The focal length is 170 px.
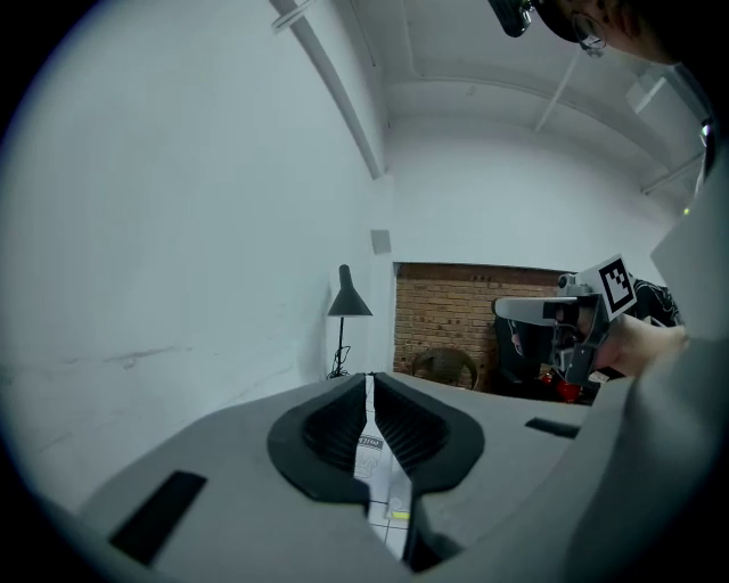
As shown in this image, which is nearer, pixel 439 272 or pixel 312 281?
pixel 312 281

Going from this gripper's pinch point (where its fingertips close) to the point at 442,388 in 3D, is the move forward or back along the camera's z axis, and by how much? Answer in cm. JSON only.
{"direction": "back", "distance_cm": 3.1}

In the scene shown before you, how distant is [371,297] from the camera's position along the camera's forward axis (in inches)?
58.10

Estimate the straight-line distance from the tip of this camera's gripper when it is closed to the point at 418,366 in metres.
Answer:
1.579

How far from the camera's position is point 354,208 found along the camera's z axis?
1015mm

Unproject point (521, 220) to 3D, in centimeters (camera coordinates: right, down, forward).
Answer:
(136.6, -62.5, 115.7)

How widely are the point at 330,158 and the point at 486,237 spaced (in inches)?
52.40

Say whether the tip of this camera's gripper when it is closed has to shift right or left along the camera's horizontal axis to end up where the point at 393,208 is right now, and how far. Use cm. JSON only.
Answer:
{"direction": "right", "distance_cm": 22.8}

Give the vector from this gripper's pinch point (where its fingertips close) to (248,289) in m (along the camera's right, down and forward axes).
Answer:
(-0.296, -0.056, 0.263)

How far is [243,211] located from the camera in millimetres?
333

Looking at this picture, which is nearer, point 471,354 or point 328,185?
point 328,185

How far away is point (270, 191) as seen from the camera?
0.403 m

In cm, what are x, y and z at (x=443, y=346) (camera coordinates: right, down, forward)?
(73.2, 53.5, 151.6)

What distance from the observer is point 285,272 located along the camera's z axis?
19.66 inches

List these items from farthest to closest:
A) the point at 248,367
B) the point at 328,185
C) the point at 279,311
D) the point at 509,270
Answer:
the point at 509,270
the point at 328,185
the point at 279,311
the point at 248,367

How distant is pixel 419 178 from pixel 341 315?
157.3cm

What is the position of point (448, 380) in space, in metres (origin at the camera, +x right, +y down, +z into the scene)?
(0.746, 0.828, 1.385)

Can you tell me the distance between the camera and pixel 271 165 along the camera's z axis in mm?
385

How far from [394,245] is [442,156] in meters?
1.041

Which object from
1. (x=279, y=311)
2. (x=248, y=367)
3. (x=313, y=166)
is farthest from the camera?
(x=313, y=166)

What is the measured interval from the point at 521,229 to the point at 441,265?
2.656 feet

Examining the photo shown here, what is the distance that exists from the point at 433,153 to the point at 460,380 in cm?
221.6

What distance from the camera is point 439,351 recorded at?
1.458m

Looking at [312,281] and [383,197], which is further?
[383,197]

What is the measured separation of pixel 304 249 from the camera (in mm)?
586

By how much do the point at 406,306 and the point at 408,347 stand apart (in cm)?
40.7

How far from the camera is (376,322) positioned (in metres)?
1.469
